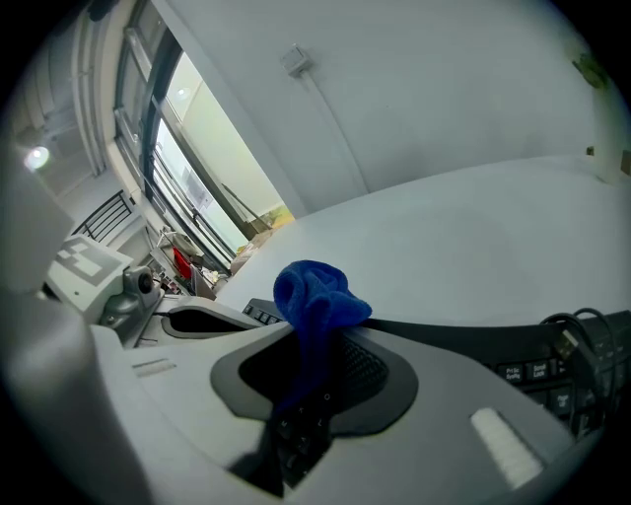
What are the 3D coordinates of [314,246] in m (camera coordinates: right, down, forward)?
(-0.010, -0.001, 0.332)

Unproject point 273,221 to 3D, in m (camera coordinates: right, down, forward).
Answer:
(-0.407, -0.228, 1.312)

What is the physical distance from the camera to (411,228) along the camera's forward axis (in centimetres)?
20.8

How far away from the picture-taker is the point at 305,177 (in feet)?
1.89

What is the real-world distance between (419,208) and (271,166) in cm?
57.9

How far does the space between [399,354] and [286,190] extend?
0.67 meters

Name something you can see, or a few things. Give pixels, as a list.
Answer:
- cable [581, 336]

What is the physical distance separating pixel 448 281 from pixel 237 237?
6.122ft

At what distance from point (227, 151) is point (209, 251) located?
190.1cm

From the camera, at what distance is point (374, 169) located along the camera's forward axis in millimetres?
469

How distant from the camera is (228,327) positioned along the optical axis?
0.376ft

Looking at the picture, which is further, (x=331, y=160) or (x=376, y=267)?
(x=331, y=160)

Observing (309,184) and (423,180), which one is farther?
(309,184)

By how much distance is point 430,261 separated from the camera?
5.83 inches

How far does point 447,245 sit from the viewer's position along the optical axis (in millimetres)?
149

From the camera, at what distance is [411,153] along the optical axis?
0.39m

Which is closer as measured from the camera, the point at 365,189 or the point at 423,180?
the point at 423,180

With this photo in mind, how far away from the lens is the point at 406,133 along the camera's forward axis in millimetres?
353
